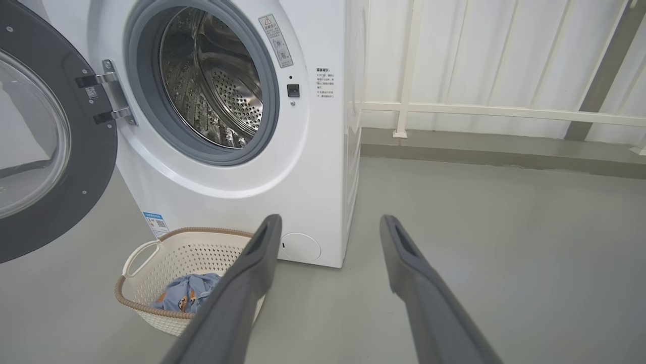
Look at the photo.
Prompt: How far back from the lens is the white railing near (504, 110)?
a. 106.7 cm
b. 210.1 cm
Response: a.

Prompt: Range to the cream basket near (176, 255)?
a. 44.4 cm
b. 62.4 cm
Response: b.

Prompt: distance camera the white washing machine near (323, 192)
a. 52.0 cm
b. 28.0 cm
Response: a.

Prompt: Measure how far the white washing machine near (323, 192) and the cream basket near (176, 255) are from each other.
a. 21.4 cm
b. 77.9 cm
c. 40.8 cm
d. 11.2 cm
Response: c.

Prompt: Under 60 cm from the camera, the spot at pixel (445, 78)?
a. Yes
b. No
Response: b.

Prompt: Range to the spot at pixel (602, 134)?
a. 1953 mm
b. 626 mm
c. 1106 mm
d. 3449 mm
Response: c.

